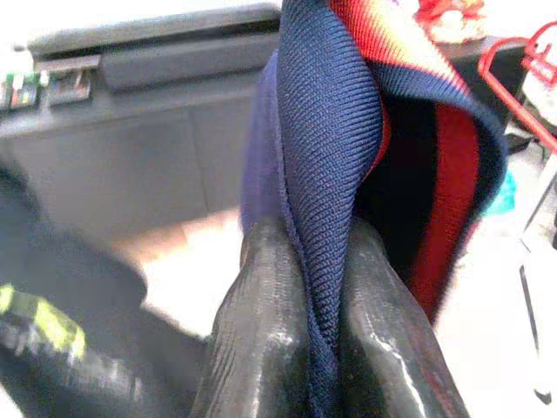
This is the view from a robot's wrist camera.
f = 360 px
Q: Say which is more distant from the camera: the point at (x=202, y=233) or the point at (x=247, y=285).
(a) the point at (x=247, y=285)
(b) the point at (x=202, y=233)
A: b
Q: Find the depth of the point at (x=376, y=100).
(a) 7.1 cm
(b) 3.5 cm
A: a
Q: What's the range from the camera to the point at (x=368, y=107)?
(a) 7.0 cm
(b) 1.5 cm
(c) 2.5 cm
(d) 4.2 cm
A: a
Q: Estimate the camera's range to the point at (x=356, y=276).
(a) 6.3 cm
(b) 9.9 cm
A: a
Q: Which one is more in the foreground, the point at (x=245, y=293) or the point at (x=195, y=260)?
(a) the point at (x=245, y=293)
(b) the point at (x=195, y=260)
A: a
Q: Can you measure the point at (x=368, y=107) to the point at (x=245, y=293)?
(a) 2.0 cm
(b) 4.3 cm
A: b
